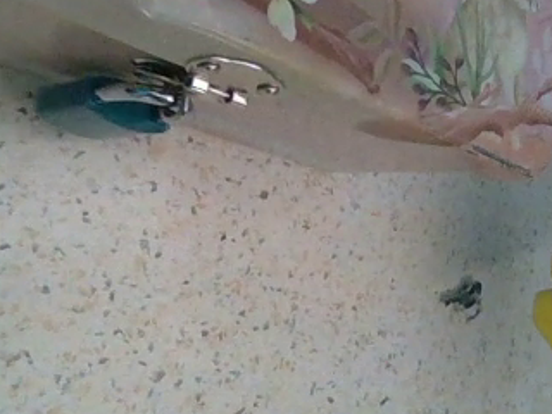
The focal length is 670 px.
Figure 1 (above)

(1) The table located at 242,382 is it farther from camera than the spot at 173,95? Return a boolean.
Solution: true
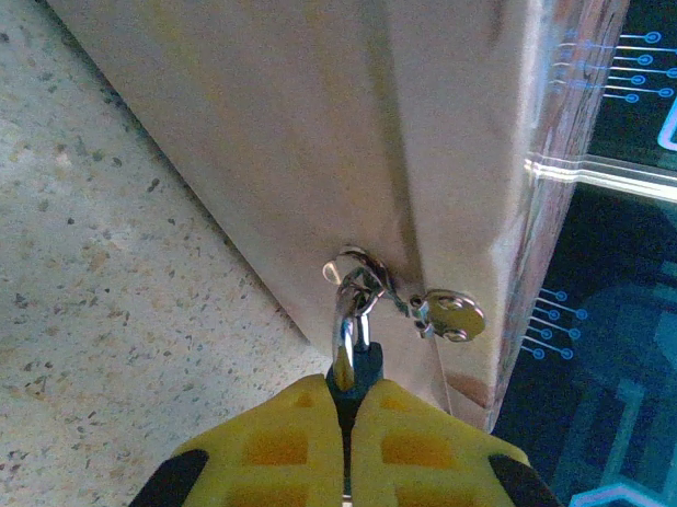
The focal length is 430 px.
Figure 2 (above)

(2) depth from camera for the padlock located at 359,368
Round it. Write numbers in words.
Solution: nine centimetres
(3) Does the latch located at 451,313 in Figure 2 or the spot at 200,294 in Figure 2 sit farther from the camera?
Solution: the spot at 200,294 in Figure 2
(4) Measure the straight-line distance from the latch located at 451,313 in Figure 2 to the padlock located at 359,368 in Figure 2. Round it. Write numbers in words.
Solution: two centimetres
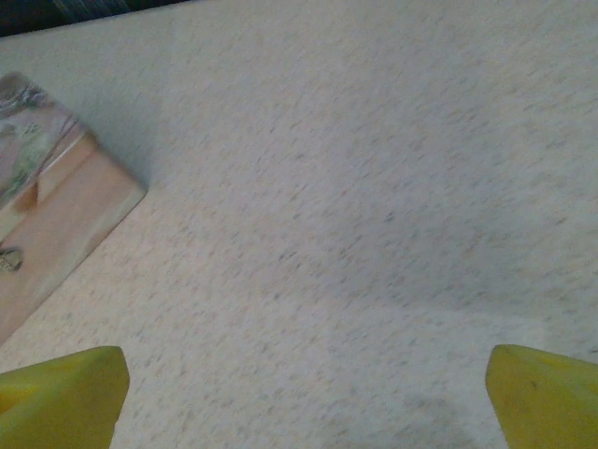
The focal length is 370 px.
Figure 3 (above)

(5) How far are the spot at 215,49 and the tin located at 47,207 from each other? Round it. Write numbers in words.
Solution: twenty-seven centimetres
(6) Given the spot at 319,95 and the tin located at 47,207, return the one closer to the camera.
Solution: the tin located at 47,207
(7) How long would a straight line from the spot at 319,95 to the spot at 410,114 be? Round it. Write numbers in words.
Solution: nine centimetres
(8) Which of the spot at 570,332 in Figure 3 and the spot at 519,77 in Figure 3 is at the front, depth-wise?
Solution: the spot at 570,332 in Figure 3
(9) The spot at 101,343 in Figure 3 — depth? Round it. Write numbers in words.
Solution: twenty-nine centimetres
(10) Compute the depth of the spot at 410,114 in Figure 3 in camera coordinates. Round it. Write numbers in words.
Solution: thirty-two centimetres
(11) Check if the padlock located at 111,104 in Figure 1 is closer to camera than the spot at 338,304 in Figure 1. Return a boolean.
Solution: true
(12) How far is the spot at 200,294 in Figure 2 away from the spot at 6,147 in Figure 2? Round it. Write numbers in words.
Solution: seven centimetres
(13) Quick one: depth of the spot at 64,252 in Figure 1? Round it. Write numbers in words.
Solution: nineteen centimetres
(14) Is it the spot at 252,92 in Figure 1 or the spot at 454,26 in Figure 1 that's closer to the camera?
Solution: the spot at 252,92 in Figure 1
